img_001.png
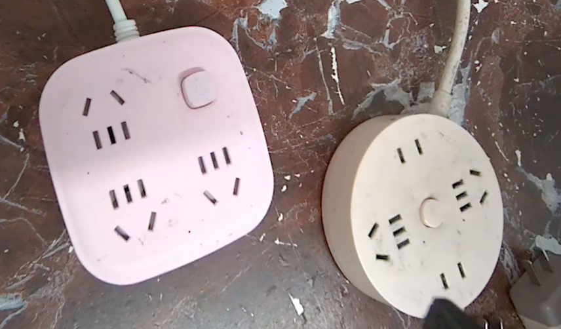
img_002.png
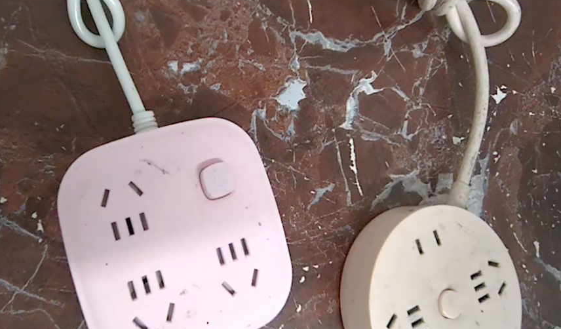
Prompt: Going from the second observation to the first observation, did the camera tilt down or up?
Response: down

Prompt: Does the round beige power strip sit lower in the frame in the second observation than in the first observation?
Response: yes

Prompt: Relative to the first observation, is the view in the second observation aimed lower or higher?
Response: higher

